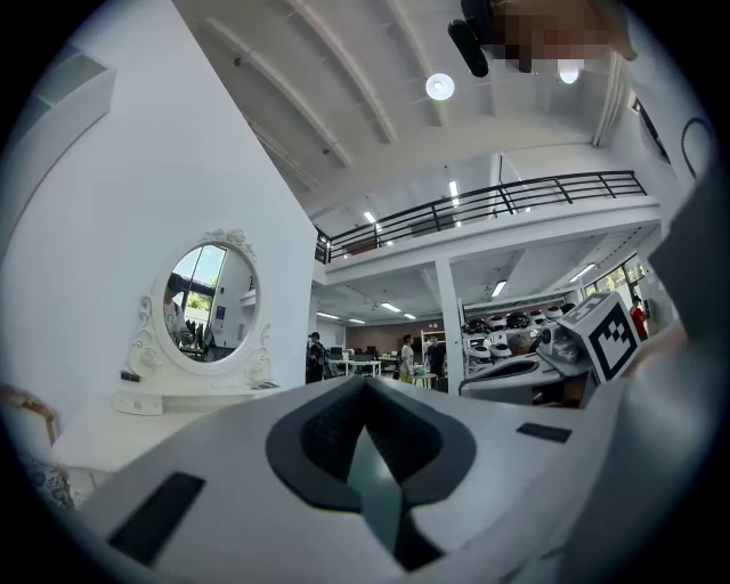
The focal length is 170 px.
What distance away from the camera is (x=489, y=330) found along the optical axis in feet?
6.863

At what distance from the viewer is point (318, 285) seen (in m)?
3.762

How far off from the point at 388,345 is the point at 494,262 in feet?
14.284

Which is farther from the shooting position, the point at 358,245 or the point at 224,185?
the point at 358,245

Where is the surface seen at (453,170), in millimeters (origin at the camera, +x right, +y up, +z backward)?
(2510, 3332, -3943)

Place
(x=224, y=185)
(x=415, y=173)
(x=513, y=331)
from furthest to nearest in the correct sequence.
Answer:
1. (x=415, y=173)
2. (x=513, y=331)
3. (x=224, y=185)

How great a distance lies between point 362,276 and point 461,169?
4.186 metres

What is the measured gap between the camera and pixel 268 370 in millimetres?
803

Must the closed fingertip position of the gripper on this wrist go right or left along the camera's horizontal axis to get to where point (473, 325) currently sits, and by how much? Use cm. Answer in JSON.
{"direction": "right", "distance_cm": 159.7}

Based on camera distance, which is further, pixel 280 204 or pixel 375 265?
pixel 375 265

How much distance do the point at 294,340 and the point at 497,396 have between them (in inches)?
43.31

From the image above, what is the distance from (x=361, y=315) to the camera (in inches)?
231.42

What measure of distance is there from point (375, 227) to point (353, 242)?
629 mm

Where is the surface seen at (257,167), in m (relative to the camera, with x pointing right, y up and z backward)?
(-0.708, 0.812, -0.892)

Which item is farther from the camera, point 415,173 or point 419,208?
point 415,173

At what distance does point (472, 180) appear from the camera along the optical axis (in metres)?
4.036

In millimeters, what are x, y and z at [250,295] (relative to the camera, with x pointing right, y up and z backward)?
(-617, -38, -838)

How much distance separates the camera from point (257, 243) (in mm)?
868

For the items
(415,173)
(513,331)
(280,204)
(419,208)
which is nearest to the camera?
(280,204)

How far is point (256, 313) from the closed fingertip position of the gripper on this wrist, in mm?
928

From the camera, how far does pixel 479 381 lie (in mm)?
144

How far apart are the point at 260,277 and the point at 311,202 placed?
5.000 metres

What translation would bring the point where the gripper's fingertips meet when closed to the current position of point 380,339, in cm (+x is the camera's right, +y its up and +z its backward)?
(60.5, -181.7, -610.5)

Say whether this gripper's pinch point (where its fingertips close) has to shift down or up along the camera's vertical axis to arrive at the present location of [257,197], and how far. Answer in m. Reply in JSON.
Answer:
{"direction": "up", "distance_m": 0.617}

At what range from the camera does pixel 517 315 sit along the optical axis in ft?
6.694

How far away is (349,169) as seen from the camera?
14.829 ft

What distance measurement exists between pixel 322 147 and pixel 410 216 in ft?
10.538
